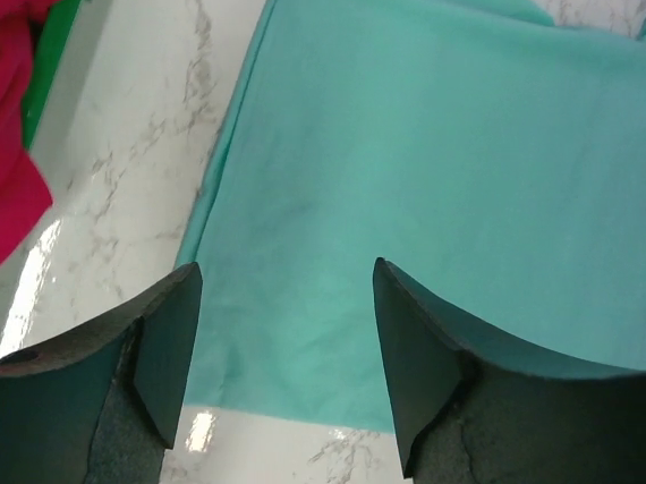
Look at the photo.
Query: On which side, left or right, of the fingers is the teal cloth at (417, 122)? Reply in plain English.
Result: In the photo, the teal cloth at (417, 122) is found to the right of the gripper.
Query: The gripper needs to line up with the green tray at (30, 125); what side-to-side move does that take? Reply in plain English.
Result: The arm's lateral step to align the jaws with the green tray at (30, 125) is 133 mm left.
Query: How far does the teal cloth at (417, 122) lie from the point of view of this shot? Reply in plain English.
Result: The distance between the lens and the teal cloth at (417, 122) is 375 mm.
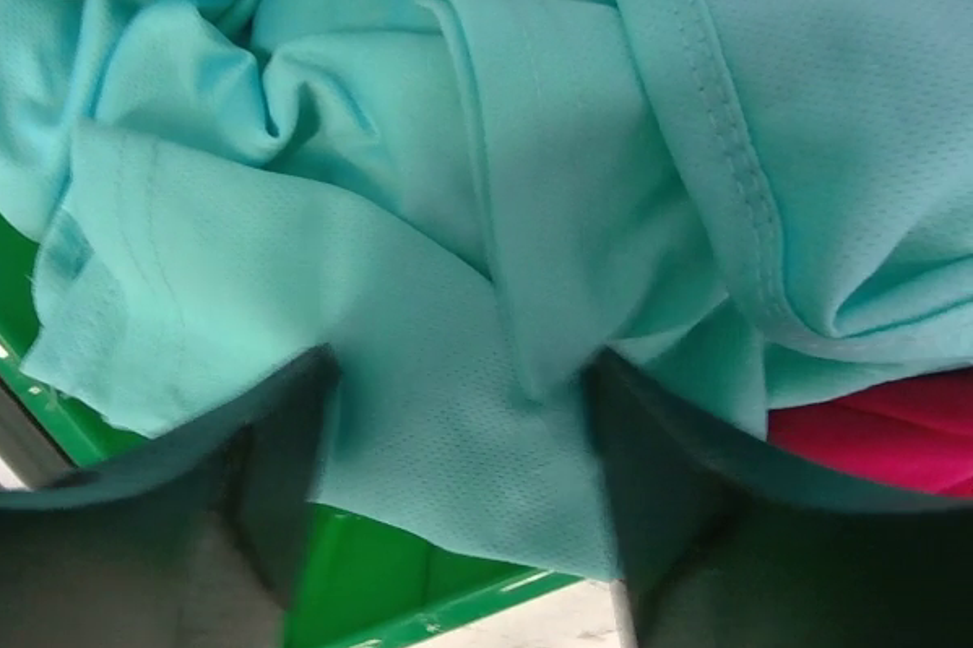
Query: On which side, left or right, of the fingers is the green plastic tray at (382, 588)? Reply in plain English.
Result: In the photo, the green plastic tray at (382, 588) is found to the left of the gripper.
Query: How far does the green plastic tray at (382, 588) lie from the point of view of this shot? Reply in plain English.
Result: The distance between the lens and the green plastic tray at (382, 588) is 202 mm.
